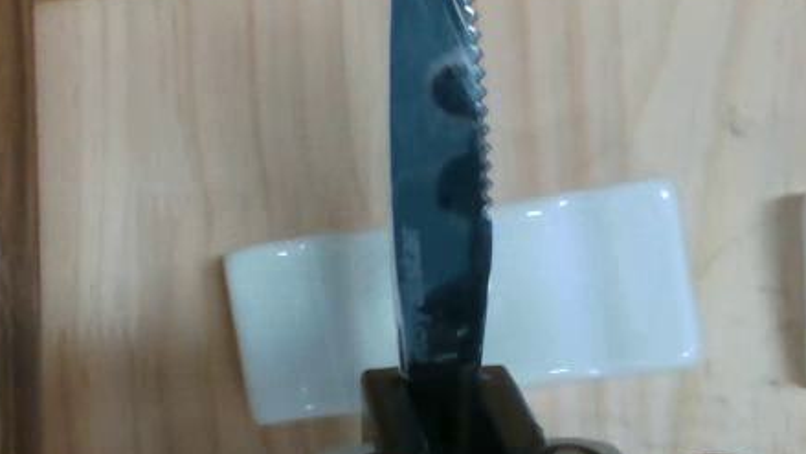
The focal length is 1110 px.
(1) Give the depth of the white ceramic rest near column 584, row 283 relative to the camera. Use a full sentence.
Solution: The white ceramic rest near column 584, row 283 has a depth from the camera of 24.3 centimetres.
